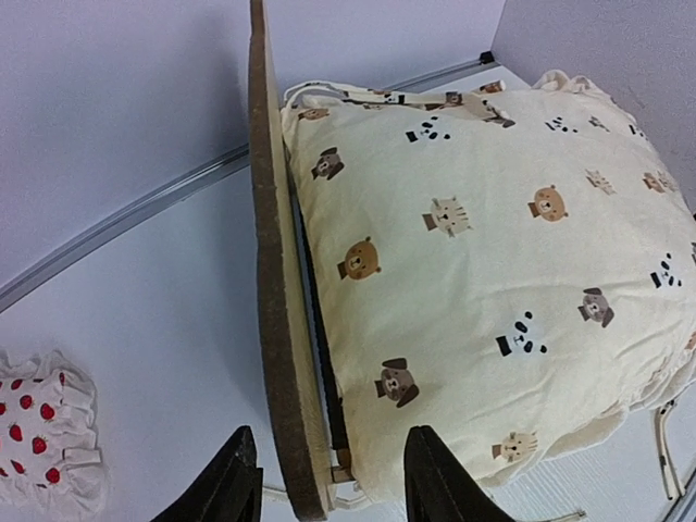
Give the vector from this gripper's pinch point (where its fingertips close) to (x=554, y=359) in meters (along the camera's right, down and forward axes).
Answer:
(0.128, 0.009, 0.095)

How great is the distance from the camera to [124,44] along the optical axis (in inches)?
11.87

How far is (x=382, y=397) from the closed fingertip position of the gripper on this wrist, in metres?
0.12

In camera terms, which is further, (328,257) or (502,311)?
(328,257)

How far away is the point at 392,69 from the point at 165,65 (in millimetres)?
365

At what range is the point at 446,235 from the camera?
0.23 m

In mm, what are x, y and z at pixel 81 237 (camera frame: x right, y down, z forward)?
(-362, -24, 439)

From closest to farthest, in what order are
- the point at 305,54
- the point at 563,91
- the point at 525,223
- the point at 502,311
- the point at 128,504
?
the point at 502,311, the point at 525,223, the point at 128,504, the point at 563,91, the point at 305,54

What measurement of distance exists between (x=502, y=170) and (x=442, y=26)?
42.8 cm

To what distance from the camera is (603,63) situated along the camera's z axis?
456 millimetres

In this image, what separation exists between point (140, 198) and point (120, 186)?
4.0 centimetres

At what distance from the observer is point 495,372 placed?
0.626ft

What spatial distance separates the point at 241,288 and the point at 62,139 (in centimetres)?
27.9

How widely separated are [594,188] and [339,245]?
214mm

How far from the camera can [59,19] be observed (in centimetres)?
23.5

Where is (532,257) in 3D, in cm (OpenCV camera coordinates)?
(12.9, 0.2, 22.4)

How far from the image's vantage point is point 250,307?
0.39 metres

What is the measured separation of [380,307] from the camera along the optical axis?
0.749ft

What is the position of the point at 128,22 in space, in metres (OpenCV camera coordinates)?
(-0.213, -0.237, 0.286)

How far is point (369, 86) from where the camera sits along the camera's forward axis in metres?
0.57

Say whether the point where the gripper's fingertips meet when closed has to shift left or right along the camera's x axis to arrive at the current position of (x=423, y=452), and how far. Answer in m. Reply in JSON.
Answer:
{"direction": "right", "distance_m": 0.022}

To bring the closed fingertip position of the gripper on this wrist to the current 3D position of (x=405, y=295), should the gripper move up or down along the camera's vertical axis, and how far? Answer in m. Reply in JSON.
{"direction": "up", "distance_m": 0.028}

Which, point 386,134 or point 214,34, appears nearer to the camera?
point 386,134

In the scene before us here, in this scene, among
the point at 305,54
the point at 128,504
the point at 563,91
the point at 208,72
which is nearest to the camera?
the point at 128,504

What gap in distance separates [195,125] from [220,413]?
1.149 feet

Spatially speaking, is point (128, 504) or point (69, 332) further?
point (69, 332)

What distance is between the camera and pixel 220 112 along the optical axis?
17.69 inches
